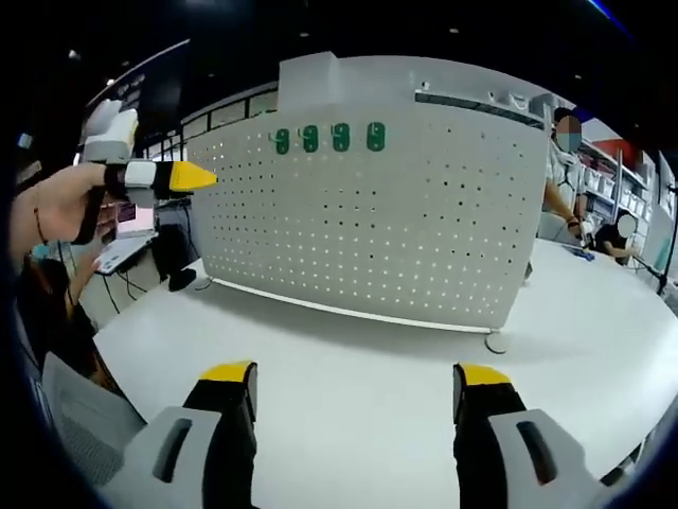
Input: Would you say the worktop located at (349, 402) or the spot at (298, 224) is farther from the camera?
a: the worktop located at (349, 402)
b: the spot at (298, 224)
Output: b
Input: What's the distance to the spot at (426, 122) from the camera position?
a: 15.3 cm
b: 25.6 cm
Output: b
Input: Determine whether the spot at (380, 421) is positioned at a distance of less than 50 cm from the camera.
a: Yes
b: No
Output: a
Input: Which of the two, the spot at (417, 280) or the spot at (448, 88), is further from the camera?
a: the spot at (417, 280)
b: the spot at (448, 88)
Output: b
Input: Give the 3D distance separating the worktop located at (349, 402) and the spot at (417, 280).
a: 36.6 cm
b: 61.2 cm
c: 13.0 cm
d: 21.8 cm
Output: d
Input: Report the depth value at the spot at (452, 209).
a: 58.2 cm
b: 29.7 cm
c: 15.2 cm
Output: b
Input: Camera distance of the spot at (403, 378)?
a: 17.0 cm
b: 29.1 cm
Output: b
